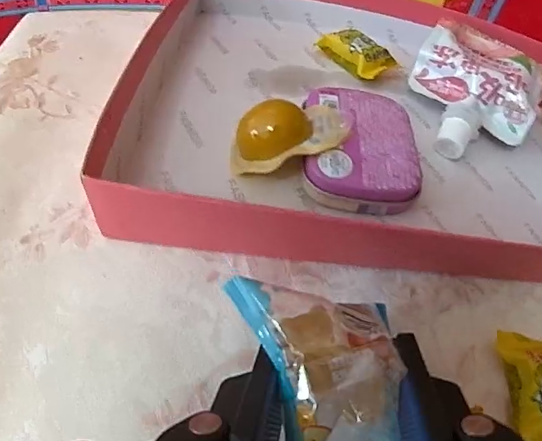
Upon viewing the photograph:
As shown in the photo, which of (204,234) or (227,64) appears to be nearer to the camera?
(204,234)

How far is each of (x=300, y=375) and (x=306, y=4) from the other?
8.58 inches

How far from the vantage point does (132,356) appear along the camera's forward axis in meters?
0.121

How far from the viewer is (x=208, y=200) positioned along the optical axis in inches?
4.73

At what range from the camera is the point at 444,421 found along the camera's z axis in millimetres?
75

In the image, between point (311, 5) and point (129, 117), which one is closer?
point (129, 117)

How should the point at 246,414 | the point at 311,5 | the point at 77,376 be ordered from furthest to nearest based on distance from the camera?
the point at 311,5, the point at 77,376, the point at 246,414

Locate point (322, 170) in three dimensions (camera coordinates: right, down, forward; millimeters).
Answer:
(18, -18, 150)

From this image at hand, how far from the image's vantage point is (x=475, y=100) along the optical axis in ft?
0.619

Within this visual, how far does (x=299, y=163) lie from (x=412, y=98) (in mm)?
85

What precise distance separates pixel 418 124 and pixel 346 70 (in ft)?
0.163

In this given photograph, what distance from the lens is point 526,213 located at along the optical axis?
6.79 inches

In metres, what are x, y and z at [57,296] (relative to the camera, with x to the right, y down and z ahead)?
(-0.073, 0.025, 0.129)

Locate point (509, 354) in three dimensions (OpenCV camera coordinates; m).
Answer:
(0.080, 0.046, 0.123)

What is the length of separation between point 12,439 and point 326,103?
6.63 inches

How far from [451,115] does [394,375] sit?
0.137 meters

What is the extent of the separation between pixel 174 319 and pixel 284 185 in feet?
0.219

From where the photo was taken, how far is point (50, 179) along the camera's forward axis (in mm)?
156

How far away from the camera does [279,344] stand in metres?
0.092

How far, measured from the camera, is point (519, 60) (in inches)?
7.67

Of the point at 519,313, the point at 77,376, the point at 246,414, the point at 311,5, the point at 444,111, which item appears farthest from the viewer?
the point at 311,5

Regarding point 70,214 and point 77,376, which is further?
point 70,214

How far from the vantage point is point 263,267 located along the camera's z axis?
0.144 metres
